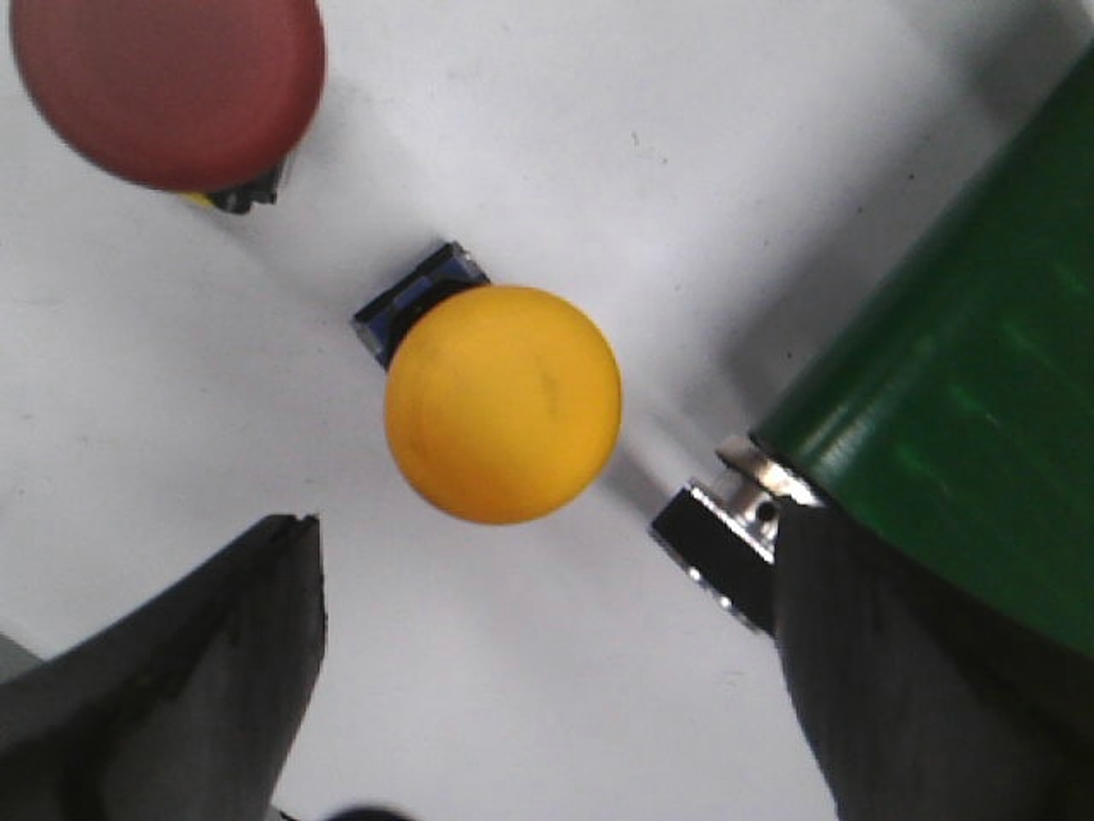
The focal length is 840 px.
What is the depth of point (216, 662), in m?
0.082
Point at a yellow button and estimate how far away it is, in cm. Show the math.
Location: (503, 377)
Opposite edges: (504, 286), (504, 522)
Size in the image = 522 - 286 = 236 px
Actual size ≈ 3.7 cm
Distance from the camera = focal length * actual size / size in the image = 840 * 3.7 / 236 = 13.2 cm
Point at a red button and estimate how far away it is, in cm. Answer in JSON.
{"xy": [188, 94], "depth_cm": 10.9}
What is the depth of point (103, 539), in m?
0.190
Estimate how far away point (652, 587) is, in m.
0.228
